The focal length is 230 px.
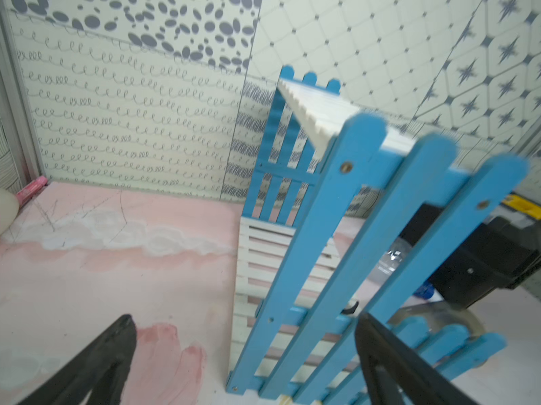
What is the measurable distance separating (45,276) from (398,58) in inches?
27.78

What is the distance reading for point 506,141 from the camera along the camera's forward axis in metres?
0.708

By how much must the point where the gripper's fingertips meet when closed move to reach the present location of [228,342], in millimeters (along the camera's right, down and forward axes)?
(-45, 122, 200)

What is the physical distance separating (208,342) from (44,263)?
0.838ft

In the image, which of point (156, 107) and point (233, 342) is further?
point (156, 107)

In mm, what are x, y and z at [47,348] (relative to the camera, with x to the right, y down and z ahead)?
(-245, 151, 226)

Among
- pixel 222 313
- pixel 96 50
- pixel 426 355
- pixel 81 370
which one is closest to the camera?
pixel 81 370

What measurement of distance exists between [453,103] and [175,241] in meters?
0.692

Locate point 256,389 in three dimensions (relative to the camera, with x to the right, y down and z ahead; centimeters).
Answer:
(-1.7, 20.0, 26.3)

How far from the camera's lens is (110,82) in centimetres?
37.8

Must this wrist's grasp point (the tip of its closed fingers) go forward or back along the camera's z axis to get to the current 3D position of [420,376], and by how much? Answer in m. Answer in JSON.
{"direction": "back", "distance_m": 0.027}

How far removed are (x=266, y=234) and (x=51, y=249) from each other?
0.358 m

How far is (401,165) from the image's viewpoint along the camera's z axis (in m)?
0.130

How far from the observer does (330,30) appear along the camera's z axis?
0.427 metres

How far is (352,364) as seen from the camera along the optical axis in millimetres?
327

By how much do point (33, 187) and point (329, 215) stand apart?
553mm

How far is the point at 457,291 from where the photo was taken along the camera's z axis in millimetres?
478

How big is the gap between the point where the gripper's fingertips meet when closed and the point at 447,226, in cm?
13.2

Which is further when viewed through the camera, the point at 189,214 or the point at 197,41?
the point at 189,214

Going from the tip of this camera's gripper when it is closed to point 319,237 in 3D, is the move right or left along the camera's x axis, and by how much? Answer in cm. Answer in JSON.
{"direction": "right", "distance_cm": 4.1}

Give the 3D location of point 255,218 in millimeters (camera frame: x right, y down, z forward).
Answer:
(-35, 32, 490)

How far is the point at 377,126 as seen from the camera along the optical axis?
0.372 ft

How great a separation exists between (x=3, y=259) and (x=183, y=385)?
296 millimetres

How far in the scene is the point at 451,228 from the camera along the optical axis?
150 mm

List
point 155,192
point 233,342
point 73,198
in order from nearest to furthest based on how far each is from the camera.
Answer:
point 233,342 < point 73,198 < point 155,192

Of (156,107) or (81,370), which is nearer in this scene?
(81,370)

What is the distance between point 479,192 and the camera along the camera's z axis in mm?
138
